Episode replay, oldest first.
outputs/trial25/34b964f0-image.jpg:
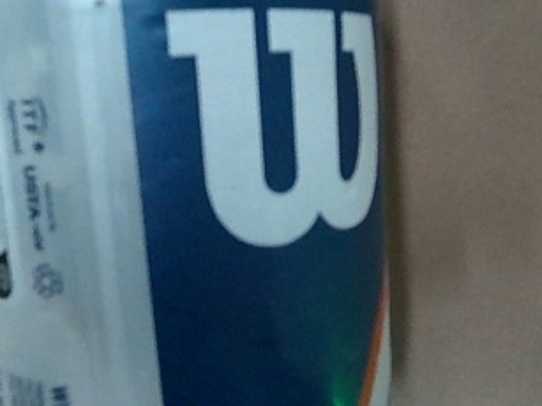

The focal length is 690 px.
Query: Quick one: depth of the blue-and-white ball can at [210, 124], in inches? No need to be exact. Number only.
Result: 3
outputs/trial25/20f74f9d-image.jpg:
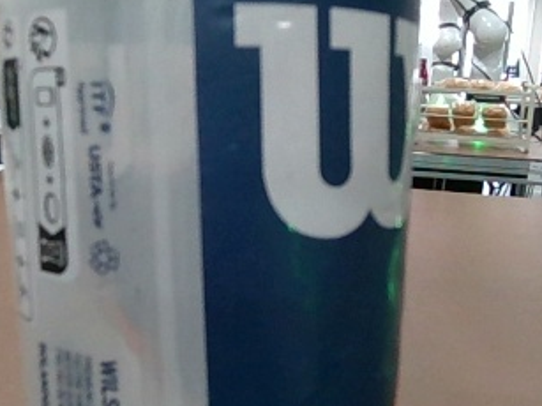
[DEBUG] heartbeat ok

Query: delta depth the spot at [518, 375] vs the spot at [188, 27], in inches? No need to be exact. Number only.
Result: 14
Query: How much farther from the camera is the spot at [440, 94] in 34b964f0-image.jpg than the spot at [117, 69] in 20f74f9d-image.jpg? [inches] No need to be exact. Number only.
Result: 3
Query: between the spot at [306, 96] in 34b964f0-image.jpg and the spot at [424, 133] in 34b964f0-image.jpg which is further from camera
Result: spot at [424, 133] in 34b964f0-image.jpg
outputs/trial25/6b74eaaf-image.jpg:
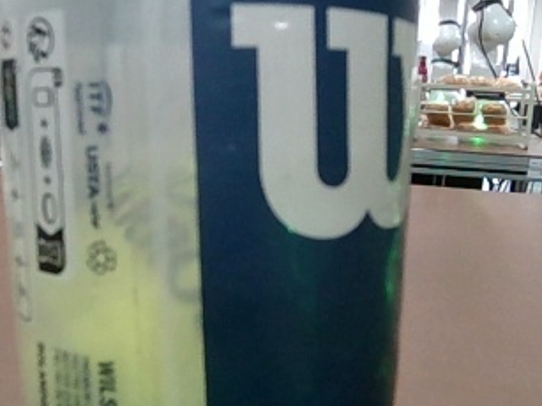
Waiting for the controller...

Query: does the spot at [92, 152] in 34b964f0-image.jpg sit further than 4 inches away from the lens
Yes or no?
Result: No
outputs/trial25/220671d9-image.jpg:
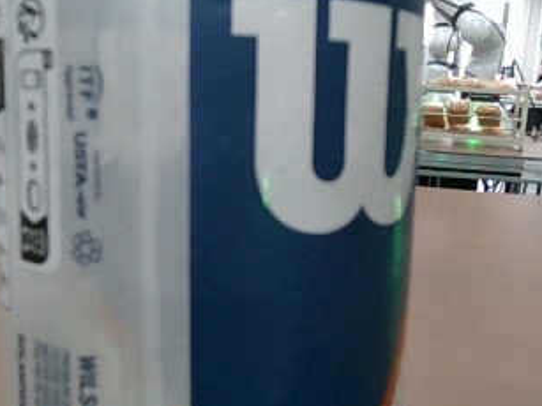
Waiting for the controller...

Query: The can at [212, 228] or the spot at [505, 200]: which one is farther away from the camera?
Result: spot at [505, 200]
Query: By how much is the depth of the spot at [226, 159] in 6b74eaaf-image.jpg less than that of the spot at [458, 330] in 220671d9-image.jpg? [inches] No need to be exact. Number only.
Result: 17
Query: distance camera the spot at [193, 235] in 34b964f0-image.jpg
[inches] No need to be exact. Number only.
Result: 4
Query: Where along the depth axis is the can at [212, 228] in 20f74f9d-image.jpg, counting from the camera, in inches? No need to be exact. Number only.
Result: 3
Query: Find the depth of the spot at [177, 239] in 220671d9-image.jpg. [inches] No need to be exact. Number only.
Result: 3
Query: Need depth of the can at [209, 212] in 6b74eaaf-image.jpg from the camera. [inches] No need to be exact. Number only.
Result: 3
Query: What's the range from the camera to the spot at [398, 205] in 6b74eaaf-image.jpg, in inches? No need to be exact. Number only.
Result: 4
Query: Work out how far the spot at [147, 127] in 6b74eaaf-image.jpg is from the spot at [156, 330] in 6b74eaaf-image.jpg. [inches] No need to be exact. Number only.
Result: 1
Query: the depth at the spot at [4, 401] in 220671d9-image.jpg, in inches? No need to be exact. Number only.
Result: 4
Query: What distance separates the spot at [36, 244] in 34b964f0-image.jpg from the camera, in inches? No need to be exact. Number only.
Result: 4
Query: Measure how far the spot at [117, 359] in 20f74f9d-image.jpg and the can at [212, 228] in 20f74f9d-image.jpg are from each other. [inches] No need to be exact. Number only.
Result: 1
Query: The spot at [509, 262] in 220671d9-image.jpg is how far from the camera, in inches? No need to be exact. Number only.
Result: 28
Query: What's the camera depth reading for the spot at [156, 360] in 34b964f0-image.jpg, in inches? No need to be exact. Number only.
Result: 4
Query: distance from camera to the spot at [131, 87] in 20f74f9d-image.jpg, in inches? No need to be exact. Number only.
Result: 3
